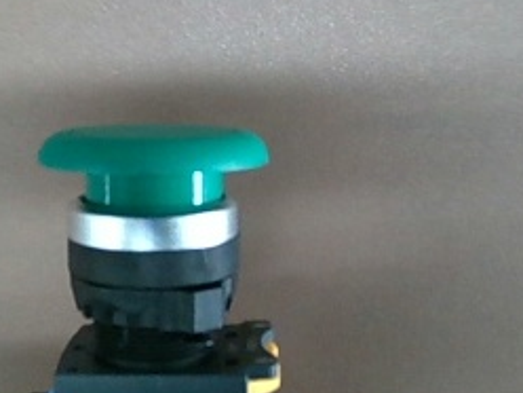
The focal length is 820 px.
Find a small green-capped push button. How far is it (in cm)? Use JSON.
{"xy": [144, 167], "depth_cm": 13.5}
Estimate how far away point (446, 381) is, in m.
0.207
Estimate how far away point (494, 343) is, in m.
0.206
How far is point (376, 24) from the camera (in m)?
0.199
